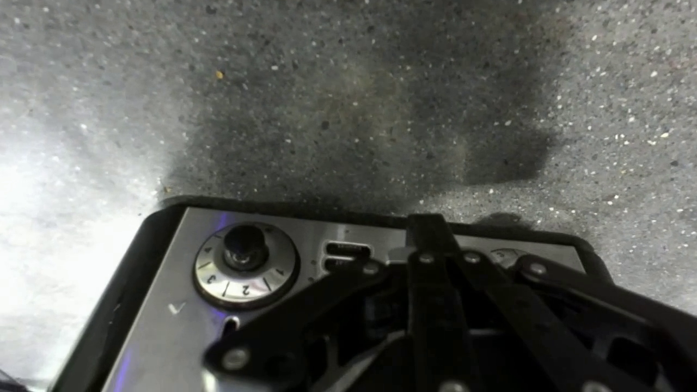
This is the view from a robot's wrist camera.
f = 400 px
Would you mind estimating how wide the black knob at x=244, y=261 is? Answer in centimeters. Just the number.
2.0
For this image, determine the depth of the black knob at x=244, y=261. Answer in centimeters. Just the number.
18.6
